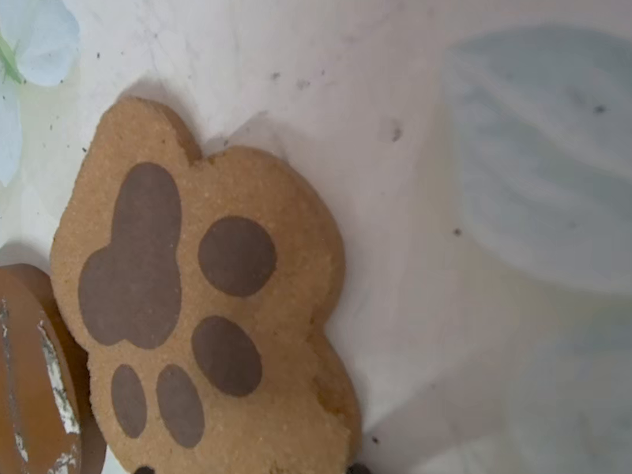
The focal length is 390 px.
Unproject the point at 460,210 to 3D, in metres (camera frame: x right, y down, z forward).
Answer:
(0.027, -0.004, 0.083)

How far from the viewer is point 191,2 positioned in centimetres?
10.8

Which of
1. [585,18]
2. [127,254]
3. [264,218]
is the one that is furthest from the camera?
[127,254]

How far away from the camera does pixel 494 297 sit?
0.08m

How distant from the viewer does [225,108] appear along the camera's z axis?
0.10 meters

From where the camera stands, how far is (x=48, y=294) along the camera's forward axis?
142mm

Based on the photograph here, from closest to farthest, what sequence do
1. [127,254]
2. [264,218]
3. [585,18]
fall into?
[585,18] < [264,218] < [127,254]

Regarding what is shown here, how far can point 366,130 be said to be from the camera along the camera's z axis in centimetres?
8.9

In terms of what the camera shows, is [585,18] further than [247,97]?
No

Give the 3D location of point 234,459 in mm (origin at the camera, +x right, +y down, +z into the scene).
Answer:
(-23, 59, 103)

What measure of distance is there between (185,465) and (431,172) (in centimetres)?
10.5

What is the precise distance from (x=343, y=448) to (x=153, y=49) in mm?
117

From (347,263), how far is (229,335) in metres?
0.04

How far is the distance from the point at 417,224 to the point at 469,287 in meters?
0.01

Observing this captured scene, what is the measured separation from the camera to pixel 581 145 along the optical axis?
75mm

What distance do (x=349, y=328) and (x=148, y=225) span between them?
0.07m

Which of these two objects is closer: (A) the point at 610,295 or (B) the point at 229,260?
(A) the point at 610,295

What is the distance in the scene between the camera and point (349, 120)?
0.09 m

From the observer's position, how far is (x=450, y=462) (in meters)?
0.09

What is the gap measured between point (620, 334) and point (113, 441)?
147 millimetres

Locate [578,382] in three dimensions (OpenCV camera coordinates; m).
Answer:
(0.046, 0.025, 0.076)

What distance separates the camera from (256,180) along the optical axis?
0.312 ft
